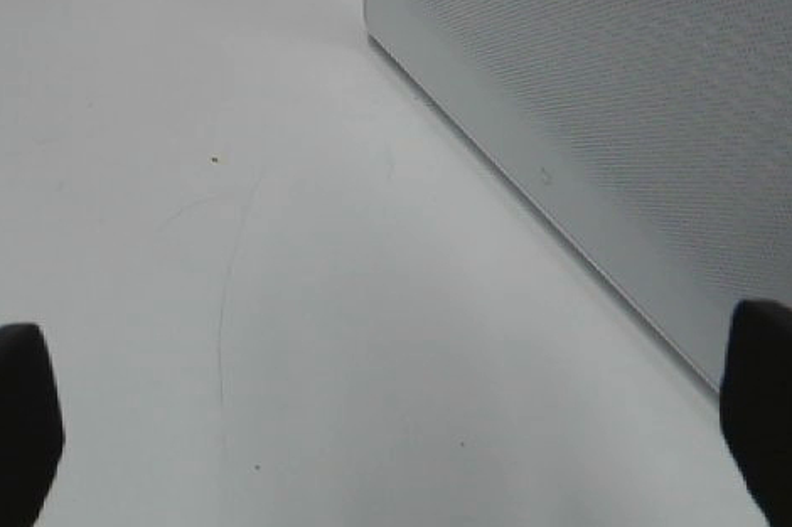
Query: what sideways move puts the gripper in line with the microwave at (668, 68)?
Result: Taken left-right from the claw, the microwave at (668, 68) is located 11 centimeters right.
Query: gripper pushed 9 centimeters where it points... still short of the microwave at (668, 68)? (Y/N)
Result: Y
